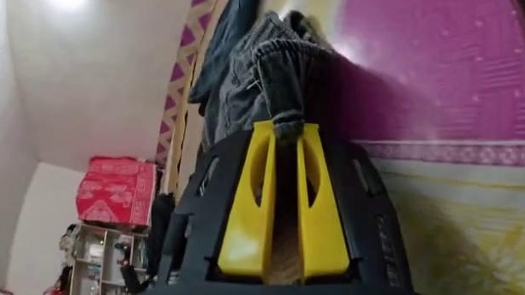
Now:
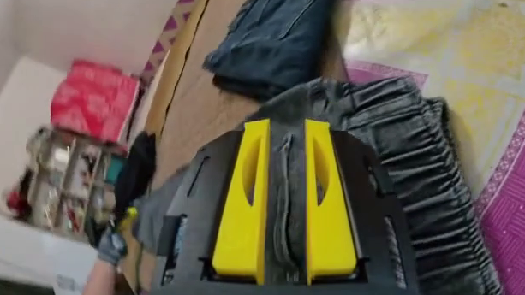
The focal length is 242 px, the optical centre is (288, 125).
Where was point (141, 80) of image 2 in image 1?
[157, 163]
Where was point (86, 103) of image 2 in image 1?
[110, 193]
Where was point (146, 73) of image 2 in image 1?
[160, 156]
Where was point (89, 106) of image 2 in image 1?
[113, 196]
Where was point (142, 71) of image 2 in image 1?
[155, 154]
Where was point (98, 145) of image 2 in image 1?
[129, 233]
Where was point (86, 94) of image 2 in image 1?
[108, 185]
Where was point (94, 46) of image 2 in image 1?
[105, 140]
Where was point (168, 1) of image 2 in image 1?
[161, 82]
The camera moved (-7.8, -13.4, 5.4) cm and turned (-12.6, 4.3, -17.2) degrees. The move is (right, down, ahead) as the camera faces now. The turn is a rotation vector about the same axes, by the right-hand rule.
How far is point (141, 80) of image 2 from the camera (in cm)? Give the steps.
Match in image 1: (157, 163)
Lens distortion: too large to triangulate
Depth ≈ 291.5 cm
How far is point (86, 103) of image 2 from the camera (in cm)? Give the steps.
Match in image 1: (110, 193)
Lens distortion: too large to triangulate
Depth ≈ 238.1 cm
